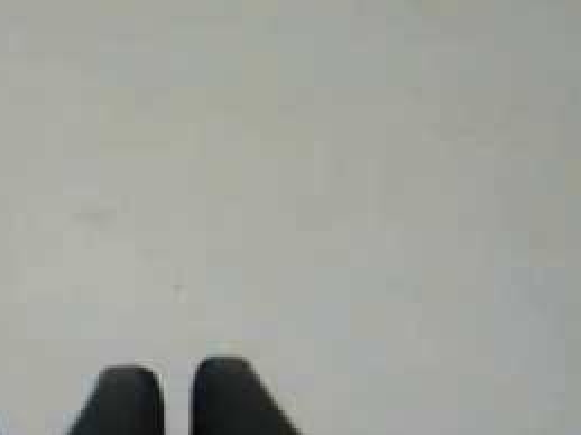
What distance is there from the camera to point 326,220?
353 millimetres

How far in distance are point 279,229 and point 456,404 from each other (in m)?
0.075

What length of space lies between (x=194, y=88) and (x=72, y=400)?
0.346 feet

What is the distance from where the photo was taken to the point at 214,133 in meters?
0.352

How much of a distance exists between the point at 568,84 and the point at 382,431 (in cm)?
12.7

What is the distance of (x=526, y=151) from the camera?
0.366 meters

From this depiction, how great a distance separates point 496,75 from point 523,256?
0.193ft

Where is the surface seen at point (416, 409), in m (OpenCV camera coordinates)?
(0.037, 0.058, 0.348)

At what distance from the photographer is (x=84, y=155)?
34.4 centimetres

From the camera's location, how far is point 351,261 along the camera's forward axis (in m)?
0.352

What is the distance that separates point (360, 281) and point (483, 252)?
0.131 ft

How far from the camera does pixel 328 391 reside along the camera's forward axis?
34.5cm

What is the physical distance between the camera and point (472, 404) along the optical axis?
351 millimetres

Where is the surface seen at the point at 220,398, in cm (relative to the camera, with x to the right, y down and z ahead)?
(-0.7, 1.7, 10.6)

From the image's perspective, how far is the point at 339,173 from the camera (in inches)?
14.01

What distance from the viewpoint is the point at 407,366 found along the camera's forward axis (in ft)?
1.147

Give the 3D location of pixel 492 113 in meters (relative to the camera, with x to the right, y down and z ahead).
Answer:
(0.064, -0.034, 0.366)
